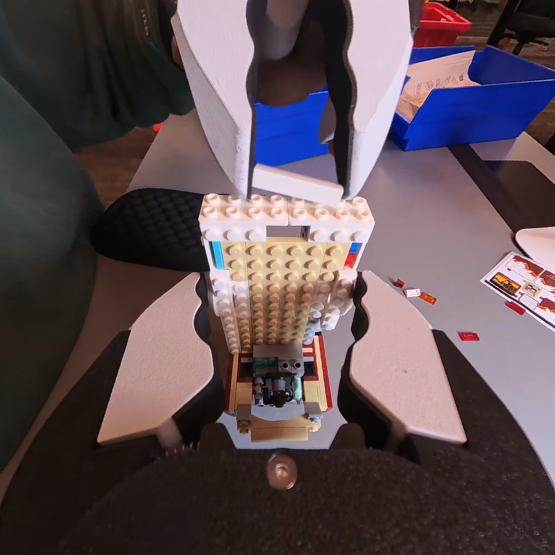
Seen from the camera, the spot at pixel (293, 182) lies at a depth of 93mm.
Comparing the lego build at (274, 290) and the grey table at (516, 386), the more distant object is the grey table.
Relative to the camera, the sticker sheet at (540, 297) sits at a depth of 291mm.
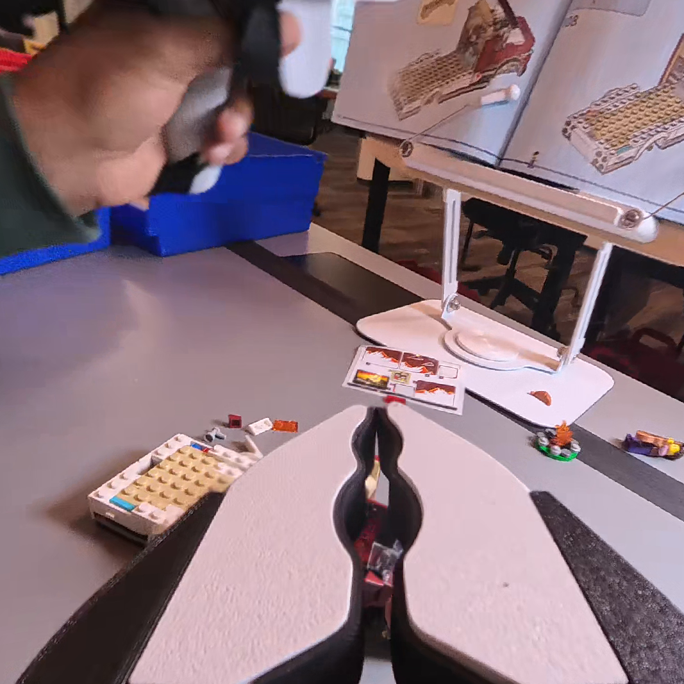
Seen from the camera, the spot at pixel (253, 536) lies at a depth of 82mm.
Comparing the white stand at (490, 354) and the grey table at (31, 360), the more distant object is the white stand.
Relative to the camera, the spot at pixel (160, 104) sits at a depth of 275mm.
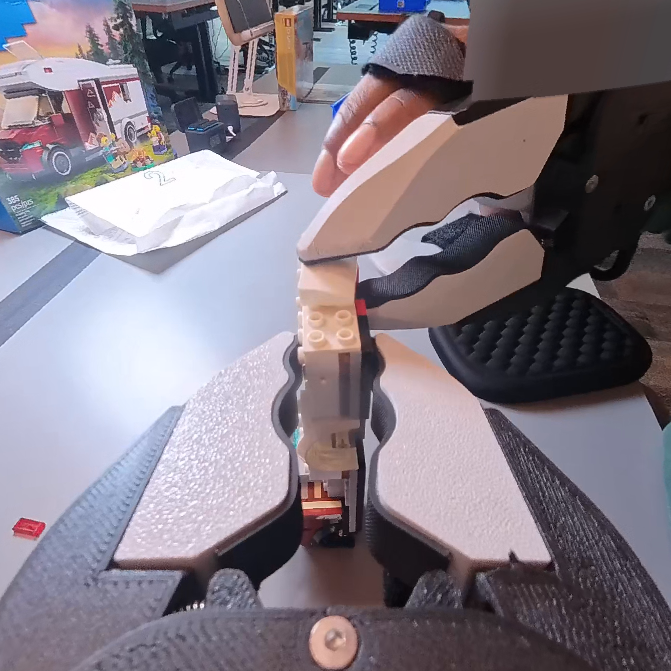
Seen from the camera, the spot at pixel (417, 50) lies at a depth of 132mm.
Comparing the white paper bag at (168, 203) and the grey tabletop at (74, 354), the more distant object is the white paper bag.
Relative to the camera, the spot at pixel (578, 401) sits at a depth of 326mm.
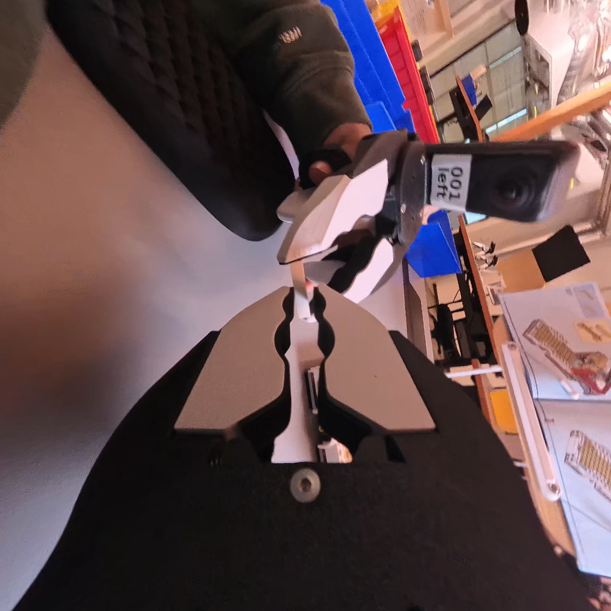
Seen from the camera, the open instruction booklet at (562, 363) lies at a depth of 376mm.
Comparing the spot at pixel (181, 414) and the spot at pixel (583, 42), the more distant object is the spot at pixel (583, 42).
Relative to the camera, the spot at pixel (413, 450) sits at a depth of 59mm.
